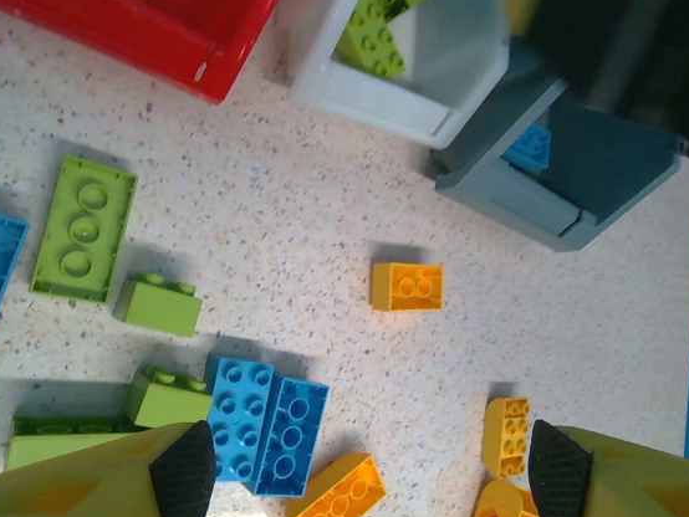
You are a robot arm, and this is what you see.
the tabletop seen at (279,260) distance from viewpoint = 29.2 cm
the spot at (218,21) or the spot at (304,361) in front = The spot at (218,21)
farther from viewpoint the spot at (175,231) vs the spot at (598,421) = The spot at (598,421)
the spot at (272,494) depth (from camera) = 26.1 cm
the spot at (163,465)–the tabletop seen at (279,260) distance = 22.1 cm
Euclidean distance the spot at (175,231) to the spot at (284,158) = 7.9 cm
